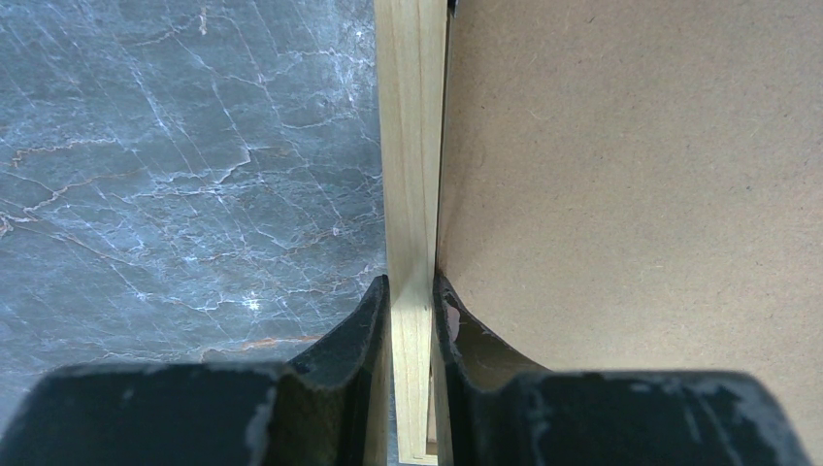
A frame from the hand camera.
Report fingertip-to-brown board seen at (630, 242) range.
7.3 centimeters
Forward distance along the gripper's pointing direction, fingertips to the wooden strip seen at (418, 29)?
1.5 centimeters
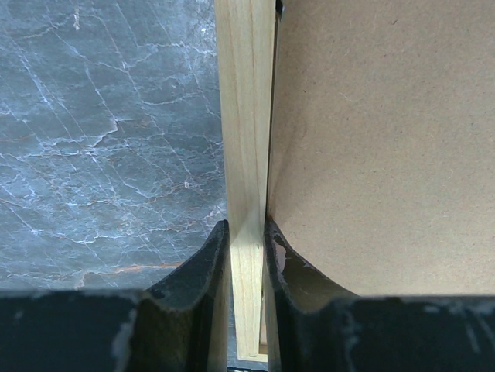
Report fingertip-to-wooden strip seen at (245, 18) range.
8.6 centimeters
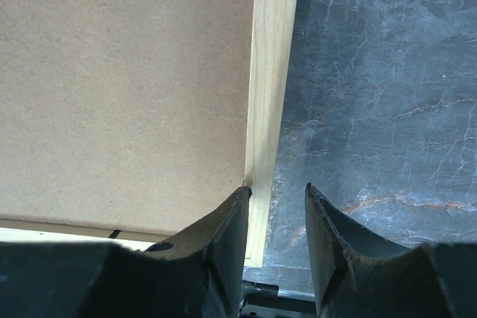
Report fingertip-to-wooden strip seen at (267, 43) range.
7.3 centimeters
